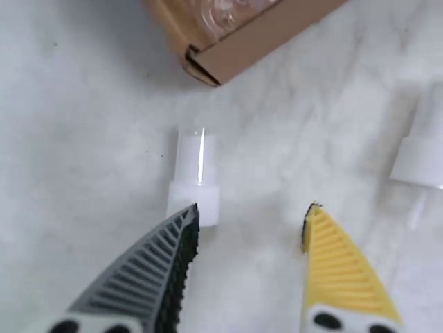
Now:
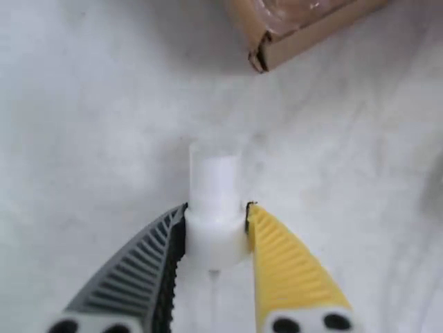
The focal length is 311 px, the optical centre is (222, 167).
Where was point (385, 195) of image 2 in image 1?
[339, 195]
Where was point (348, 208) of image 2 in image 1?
hidden
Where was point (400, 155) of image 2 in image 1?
[350, 155]
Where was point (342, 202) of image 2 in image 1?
[299, 204]
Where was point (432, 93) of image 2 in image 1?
[373, 95]
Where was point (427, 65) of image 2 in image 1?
[366, 70]
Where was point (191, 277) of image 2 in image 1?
hidden
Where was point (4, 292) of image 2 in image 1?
out of view
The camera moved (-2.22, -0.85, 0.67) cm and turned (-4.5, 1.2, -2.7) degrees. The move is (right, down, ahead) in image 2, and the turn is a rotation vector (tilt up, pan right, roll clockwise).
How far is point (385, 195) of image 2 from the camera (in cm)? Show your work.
Match in image 1: (339, 195)
Lens distortion: small
Corrected for the turn = (339, 195) rotated by (4.5, -1.2, 2.7) degrees = (330, 176)
Parallax in x = 330 - 385 = -55 px
Pixels from centre = 330 - 222 = 108 px
Depth = (focal length * move right - pixels from centre * move ahead) / parallax = (311 * (-2.22) - 108 * 0.67) / (-55) = (-690.42 - 72.36) / (-55) = -762.78 / (-55) = 13.9 cm
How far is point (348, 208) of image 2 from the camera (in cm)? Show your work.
Match in image 1: hidden, so can't triangulate
Depth ≈ 14.4 cm
